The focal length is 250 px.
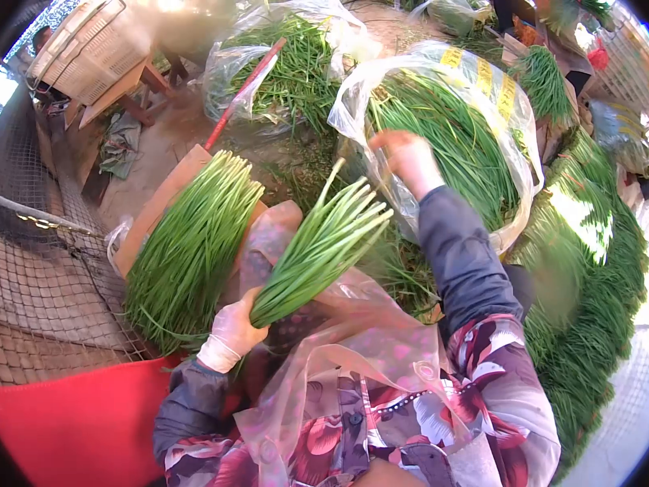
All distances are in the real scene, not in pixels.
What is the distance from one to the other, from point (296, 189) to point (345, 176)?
0.203 meters

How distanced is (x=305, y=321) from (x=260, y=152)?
70.9 cm

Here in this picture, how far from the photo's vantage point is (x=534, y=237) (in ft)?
2.084

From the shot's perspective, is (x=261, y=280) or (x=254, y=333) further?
(x=261, y=280)

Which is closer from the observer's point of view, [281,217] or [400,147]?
[400,147]

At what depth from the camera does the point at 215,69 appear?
0.562 meters

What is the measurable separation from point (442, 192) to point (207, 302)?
530mm

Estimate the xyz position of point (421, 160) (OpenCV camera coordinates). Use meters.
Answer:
(0.138, -0.118, 0.323)

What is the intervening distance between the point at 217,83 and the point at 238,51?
11.8 cm

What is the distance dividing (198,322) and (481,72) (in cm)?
119.1

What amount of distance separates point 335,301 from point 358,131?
36.7 centimetres

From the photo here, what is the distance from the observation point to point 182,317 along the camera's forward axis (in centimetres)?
51.6

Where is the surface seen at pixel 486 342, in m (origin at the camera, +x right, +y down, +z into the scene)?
(0.178, 0.109, 0.216)

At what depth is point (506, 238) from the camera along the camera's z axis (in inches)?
19.90

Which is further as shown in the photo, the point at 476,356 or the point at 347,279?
the point at 347,279

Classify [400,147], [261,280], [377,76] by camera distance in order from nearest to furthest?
[400,147]
[261,280]
[377,76]

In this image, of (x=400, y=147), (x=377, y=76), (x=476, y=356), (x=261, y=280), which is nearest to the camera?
(x=476, y=356)

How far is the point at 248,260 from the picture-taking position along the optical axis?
1.412ft

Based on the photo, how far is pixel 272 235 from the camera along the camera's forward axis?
447 millimetres

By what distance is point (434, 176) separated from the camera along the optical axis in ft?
1.056

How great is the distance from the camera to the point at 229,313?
33.1 cm

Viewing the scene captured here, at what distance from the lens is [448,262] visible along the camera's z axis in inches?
11.38

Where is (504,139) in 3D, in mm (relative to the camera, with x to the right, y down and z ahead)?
(503, -291, 518)
